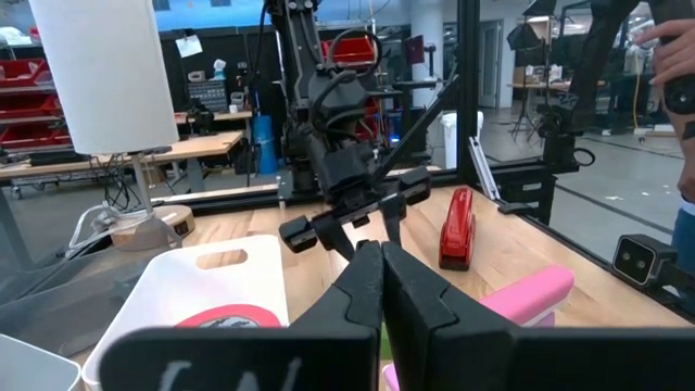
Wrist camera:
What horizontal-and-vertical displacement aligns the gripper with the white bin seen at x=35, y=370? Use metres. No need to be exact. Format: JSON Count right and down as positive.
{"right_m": -0.24, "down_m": 0.15}
